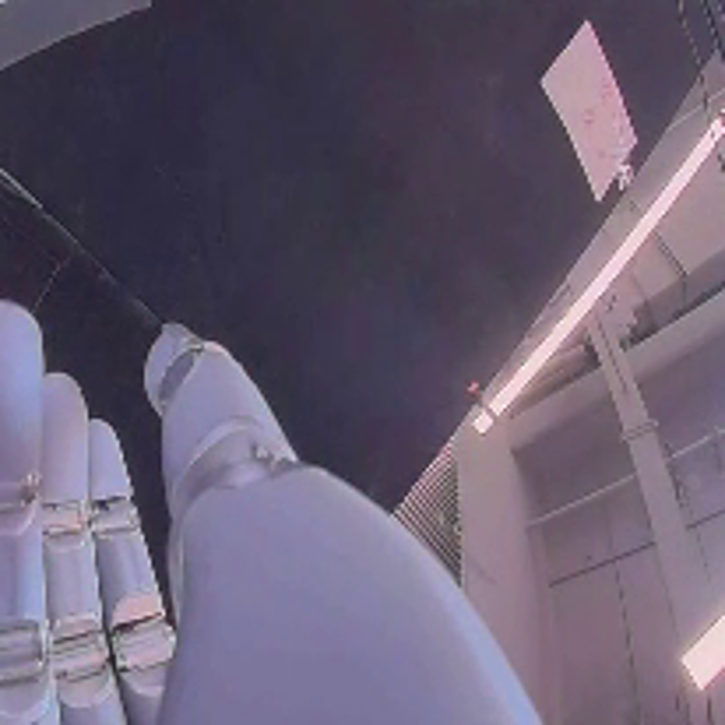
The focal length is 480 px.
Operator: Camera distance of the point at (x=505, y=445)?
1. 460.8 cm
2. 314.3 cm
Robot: 2. 314.3 cm
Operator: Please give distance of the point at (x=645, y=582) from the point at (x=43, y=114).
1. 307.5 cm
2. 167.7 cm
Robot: 1. 307.5 cm
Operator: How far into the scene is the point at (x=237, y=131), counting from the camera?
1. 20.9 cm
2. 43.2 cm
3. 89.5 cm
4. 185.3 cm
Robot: 3. 89.5 cm
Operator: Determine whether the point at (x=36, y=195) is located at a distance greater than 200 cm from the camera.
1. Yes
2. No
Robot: 2. No
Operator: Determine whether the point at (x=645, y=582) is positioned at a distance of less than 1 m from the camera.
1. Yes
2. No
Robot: 2. No
